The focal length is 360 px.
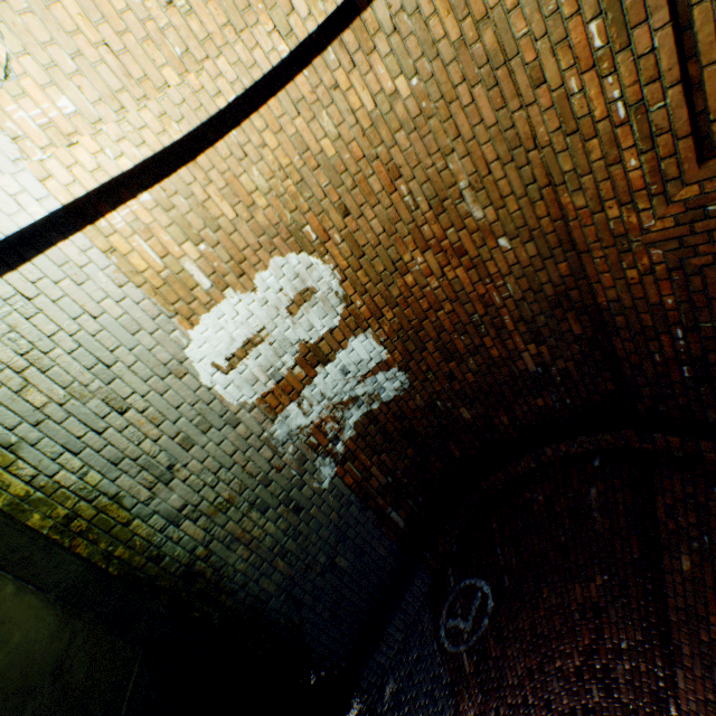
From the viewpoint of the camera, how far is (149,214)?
9.04ft

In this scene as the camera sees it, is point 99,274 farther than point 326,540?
No

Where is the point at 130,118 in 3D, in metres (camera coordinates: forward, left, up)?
(2.47, 1.57, 1.66)

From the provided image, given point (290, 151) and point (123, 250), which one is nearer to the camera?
point (123, 250)

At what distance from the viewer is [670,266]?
275cm

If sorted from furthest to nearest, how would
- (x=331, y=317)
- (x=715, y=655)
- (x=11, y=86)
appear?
(x=715, y=655), (x=331, y=317), (x=11, y=86)

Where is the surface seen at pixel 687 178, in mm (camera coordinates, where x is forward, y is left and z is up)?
(2338, -2152, 1173)

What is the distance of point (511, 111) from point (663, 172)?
1130 mm

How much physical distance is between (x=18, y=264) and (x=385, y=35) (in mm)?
3034

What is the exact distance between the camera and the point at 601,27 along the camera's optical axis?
209 centimetres

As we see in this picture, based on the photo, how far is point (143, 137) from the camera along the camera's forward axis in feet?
8.27

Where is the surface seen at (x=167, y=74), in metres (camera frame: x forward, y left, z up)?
(2.68, 1.43, 2.12)

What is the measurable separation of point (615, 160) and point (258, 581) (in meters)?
4.42

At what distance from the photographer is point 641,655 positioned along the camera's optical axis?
4.93 meters

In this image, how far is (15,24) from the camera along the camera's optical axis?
7.40ft

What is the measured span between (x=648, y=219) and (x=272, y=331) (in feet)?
10.2

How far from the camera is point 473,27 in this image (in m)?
2.49

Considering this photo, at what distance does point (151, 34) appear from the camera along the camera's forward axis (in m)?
2.58

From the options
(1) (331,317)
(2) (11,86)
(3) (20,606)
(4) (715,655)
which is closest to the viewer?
(3) (20,606)

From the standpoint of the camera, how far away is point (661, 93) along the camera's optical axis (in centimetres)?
214

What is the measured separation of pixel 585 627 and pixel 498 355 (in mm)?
4416

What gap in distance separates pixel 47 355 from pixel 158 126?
69.6 inches

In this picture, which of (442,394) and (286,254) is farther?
(442,394)
